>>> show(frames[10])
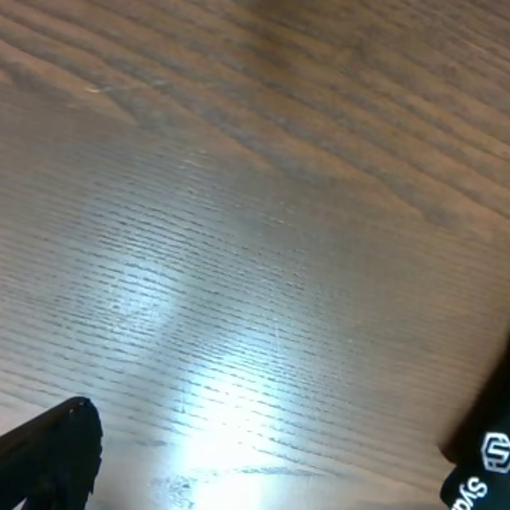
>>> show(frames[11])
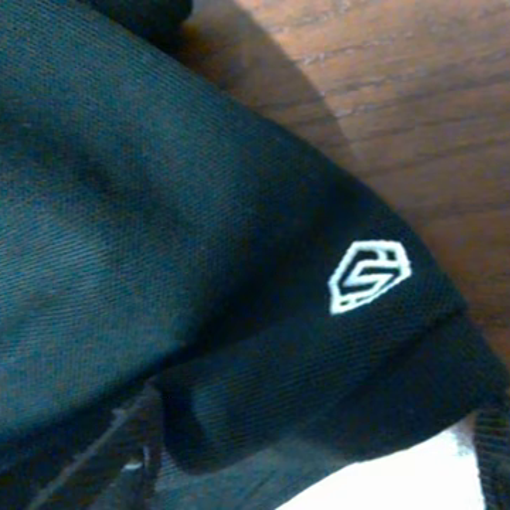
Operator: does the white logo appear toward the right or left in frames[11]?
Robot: Right.
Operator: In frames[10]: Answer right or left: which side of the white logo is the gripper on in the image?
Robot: Left.
